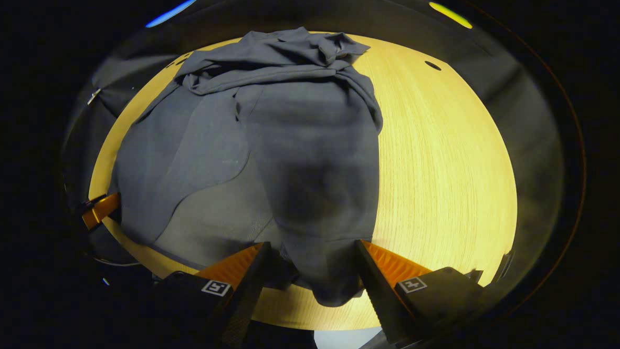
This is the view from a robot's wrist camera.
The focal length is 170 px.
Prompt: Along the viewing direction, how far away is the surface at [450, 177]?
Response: roughly 161 mm

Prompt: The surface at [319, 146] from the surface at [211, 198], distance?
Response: roughly 124 mm

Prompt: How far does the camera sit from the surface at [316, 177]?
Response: roughly 154 mm

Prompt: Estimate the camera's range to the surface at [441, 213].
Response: roughly 145 mm

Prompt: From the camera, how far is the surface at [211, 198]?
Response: roughly 146 mm

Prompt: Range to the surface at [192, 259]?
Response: roughly 122 mm

